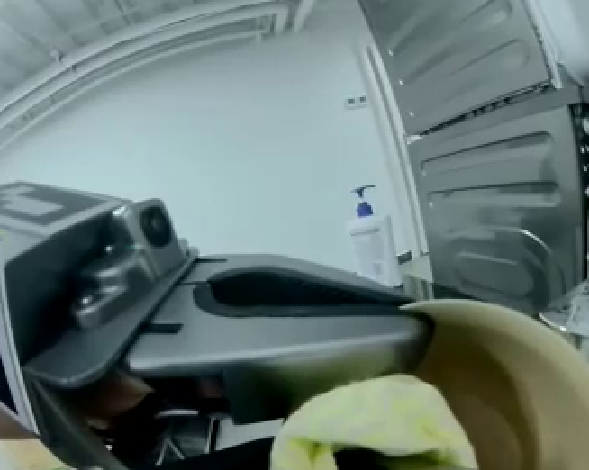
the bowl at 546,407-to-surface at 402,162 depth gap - 224.8 cm
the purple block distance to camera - purple block not visible
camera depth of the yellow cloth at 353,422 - 5.4 cm
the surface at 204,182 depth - 207.6 cm
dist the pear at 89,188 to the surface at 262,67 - no pear in this image
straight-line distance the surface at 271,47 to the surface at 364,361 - 256.5 cm
